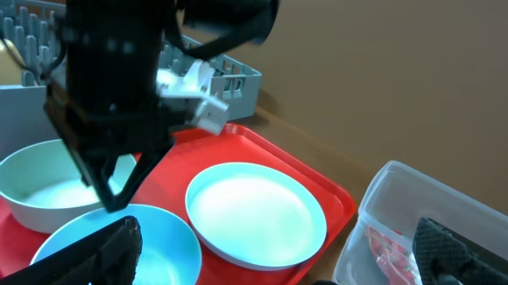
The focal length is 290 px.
Along the direction of approach, how far does the bowl at pixel (x=47, y=196) lie ahead of the tips? (Unit: mm) Just the number.
170
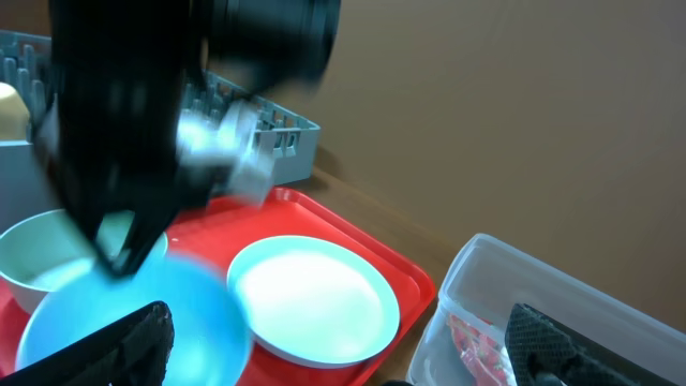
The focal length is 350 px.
Along the direction of approach, how far does the bowl at pixel (x=46, y=251) lie ahead of the tips? (Unit: mm) Just the number.
181
